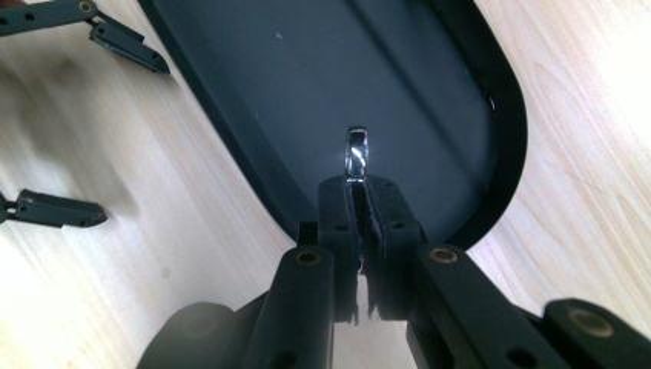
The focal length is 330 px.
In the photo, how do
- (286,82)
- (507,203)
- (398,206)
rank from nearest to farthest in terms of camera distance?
1. (398,206)
2. (507,203)
3. (286,82)

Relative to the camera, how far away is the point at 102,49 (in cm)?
20.7

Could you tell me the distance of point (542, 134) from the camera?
0.708ft

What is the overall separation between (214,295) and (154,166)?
9.0 centimetres

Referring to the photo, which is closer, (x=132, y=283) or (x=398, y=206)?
(x=398, y=206)

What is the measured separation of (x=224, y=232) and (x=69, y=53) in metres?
0.148

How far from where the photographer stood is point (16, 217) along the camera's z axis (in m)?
0.172

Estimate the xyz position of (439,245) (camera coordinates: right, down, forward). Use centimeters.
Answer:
(2.6, 1.4, 7.6)

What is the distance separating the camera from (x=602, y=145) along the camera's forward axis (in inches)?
8.52

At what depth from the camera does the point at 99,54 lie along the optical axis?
20.7cm

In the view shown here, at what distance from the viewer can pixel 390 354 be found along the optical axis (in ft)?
0.702

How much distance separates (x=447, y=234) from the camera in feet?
0.695

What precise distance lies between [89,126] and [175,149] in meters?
0.056

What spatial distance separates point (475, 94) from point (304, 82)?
10.7 cm

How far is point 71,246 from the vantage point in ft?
0.684

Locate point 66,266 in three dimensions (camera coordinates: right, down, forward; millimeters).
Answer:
(-163, 52, 208)

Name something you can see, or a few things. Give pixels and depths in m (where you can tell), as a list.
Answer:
- small shiny metal ring [356,154]
- dark oval tray [429,99]: 0.209 m
